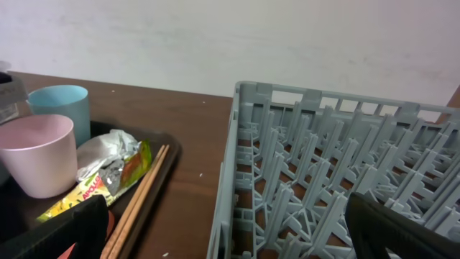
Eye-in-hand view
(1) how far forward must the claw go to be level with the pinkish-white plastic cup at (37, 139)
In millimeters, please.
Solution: About 177 mm along the axis.
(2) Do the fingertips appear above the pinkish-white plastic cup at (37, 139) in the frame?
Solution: No.
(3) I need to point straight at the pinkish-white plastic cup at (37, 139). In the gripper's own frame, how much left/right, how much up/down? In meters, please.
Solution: It's 0.233 m to the left and 0.058 m down.
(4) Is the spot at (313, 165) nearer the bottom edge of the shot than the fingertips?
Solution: No.
